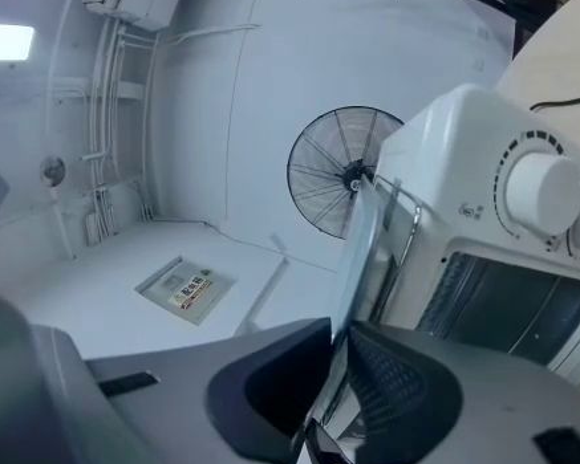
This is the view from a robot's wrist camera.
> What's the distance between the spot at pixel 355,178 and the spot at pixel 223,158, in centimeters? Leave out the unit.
117.3
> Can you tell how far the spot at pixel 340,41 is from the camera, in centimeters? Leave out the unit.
98.7
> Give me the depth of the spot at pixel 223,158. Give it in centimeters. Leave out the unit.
165.7
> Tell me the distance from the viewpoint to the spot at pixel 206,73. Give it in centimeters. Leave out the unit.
138.4
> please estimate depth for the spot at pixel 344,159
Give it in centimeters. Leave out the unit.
98.0
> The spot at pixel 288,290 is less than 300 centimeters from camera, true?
Yes.
